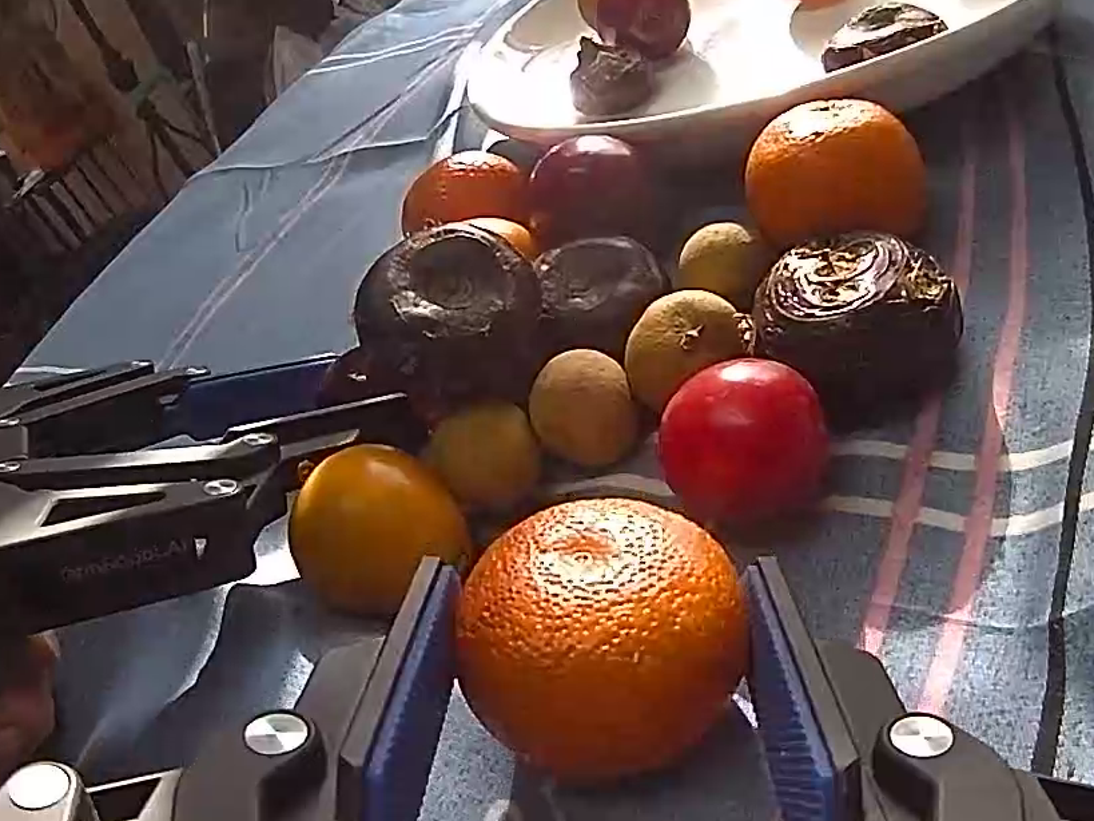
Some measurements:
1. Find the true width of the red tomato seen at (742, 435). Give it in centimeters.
3.1
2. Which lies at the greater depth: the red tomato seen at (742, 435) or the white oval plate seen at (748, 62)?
white oval plate
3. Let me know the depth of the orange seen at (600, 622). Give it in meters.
0.104
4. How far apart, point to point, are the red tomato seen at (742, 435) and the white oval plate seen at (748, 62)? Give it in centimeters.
19.8
